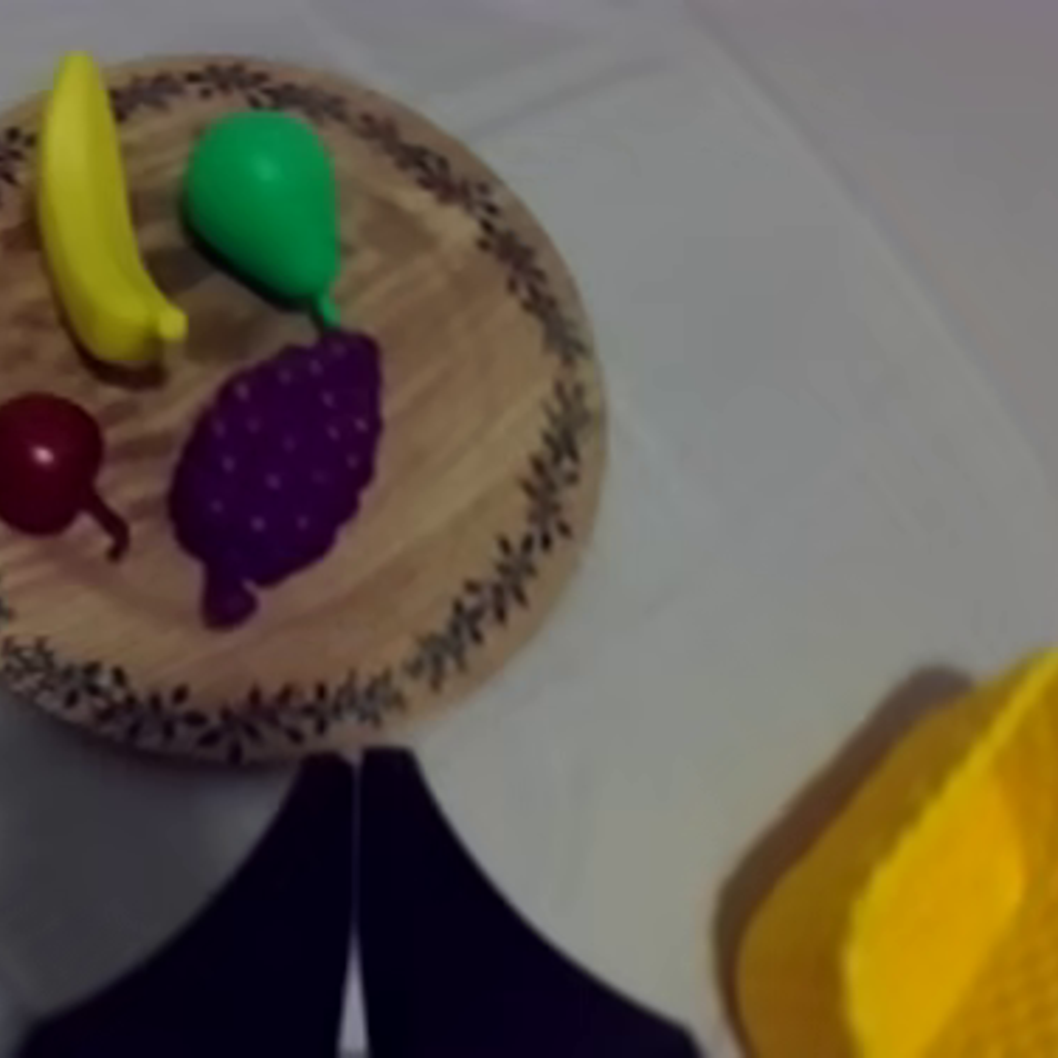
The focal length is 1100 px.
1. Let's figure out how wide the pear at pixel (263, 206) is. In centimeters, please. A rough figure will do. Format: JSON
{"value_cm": 6}
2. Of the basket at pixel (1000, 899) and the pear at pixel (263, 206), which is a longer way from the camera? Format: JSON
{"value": "basket"}
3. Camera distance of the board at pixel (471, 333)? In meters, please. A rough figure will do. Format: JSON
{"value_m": 0.47}
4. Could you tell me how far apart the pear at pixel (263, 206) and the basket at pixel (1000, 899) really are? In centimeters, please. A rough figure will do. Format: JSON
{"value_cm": 49}
